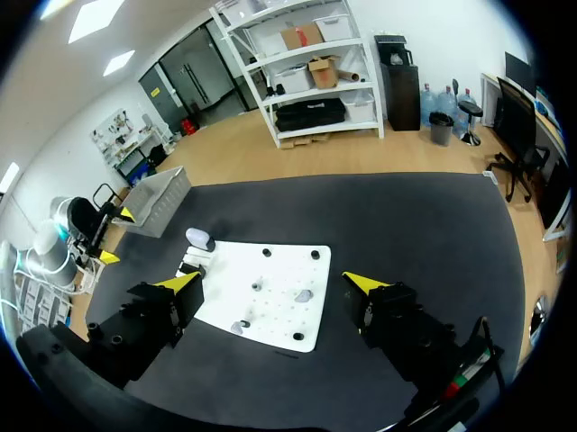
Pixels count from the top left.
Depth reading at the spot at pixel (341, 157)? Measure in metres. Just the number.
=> 1.61
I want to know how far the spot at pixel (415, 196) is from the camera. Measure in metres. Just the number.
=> 0.28
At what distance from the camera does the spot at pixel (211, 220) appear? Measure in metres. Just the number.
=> 0.44
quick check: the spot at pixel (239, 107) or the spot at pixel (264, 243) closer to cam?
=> spot at pixel (264, 243)
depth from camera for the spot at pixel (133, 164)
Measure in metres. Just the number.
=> 3.05
